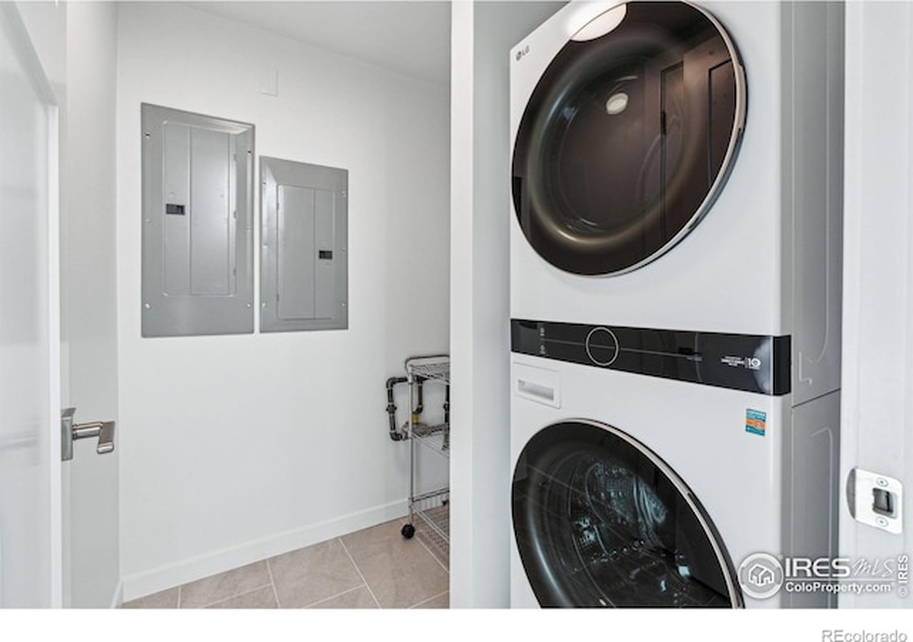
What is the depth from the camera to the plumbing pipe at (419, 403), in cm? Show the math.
Edge pixels: (420, 376), (417, 424)
Actual size across the view: about 27.3 cm
Apparent size = sqrt((420 - 417)^2 + (424 - 376)^2) = 48 px
Focal length: about 420 px
Depth = focal length * actual size / apparent size = 420 * 27.3 / 48 = 238.9 cm
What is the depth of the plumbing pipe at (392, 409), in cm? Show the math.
Edge pixels: (396, 376), (396, 441)
Actual size across the view: about 36.2 cm
Apparent size = 441 - 376 = 65 px
Depth = focal length * actual size / apparent size = 420 * 36.2 / 65 = 233.9 cm
